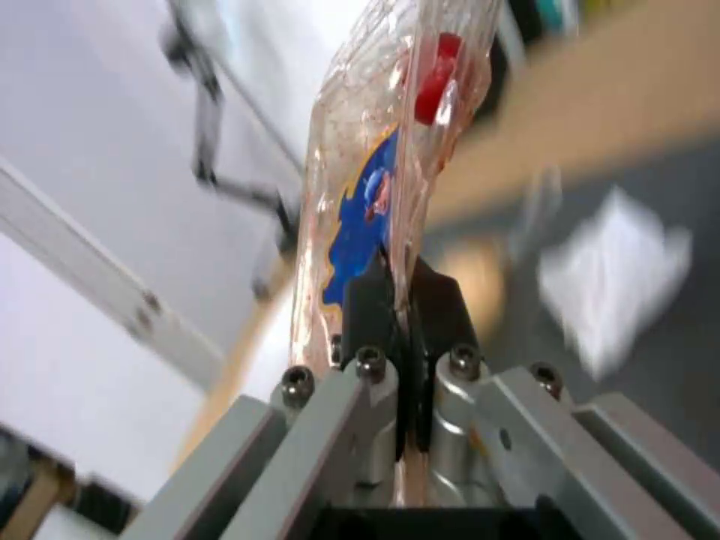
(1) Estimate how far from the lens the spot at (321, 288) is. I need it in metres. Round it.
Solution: I'd estimate 0.15 m.
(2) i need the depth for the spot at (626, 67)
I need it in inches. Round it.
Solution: Estimated at 20 in.
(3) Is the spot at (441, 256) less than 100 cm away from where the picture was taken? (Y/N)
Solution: Y
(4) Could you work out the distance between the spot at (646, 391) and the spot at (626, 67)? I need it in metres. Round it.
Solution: roughly 0.38 m
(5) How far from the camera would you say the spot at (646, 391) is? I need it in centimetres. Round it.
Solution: I'd estimate 28 cm.
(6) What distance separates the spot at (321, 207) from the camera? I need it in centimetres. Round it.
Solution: The camera is 16 cm from the spot at (321, 207).
